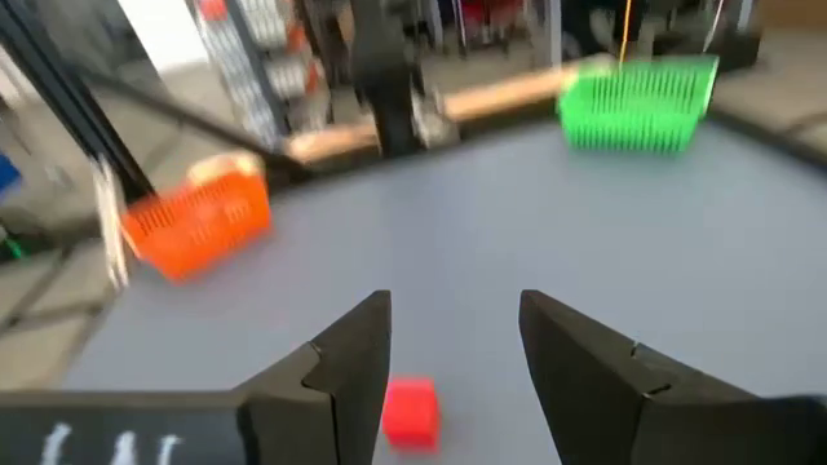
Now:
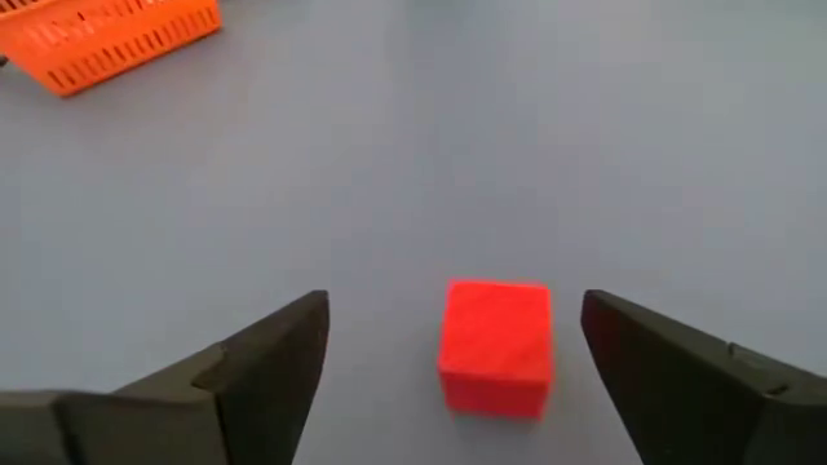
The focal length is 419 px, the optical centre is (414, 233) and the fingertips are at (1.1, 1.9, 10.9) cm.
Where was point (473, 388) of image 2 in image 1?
[399, 436]
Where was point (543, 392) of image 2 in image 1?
[432, 438]
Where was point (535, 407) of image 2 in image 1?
[430, 447]
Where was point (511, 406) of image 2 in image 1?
[418, 445]
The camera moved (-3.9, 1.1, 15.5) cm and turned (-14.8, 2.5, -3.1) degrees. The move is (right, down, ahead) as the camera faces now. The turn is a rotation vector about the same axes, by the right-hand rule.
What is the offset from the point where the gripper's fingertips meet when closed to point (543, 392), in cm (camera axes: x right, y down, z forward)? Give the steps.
Match in image 1: (432, 438)
Lens distortion: small
Corrected for the turn = (432, 438) rotated by (14.8, -2.5, 3.1) degrees = (405, 317)
Parallax in x = 405 - 543 = -138 px
Pixels from centre = 405 - 414 = -9 px
Depth = (focal length * move right - pixels from centre * move ahead) / parallax = (419 * (-3.9) - (-9) * 15.5) / (-138) = (-1634.1 - (-139.5)) / (-138) = -1494.6 / (-138) = 10.8 cm
Right of the camera = (x - centre x) * depth / focal length = (543 - 414) * 10.8 / 419 = 3.3 cm
Down from the camera = (y - centre y) * depth / focal length = (392 - 233) * 10.8 / 419 = 4.1 cm
From the fingertips = (right, down, depth) - fingertips = (3.3, 4.1, 10.8) - (1.1, 1.9, 10.9) = (2.2, 2.2, -0.1) cm
Between the fingers? no
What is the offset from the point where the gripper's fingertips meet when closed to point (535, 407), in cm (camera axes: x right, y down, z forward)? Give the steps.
Match in image 1: (430, 447)
Lens distortion: small
Corrected for the turn = (430, 447) rotated by (14.8, -2.5, 3.1) degrees = (403, 324)
Parallax in x = 403 - 535 = -132 px
Pixels from centre = 403 - 414 = -11 px
Depth = (focal length * move right - pixels from centre * move ahead) / parallax = (419 * (-3.9) - (-11) * 15.5) / (-132) = (-1634.1 - (-170.5)) / (-132) = -1463.6 / (-132) = 11.1 cm
Right of the camera = (x - centre x) * depth / focal length = (535 - 414) * 11.1 / 419 = 3.2 cm
Down from the camera = (y - centre y) * depth / focal length = (407 - 233) * 11.1 / 419 = 4.6 cm
From the fingertips = (right, down, depth) - fingertips = (3.2, 4.6, 11.1) - (1.1, 1.9, 10.9) = (2.1, 2.7, 0.2) cm
Between the fingers? no
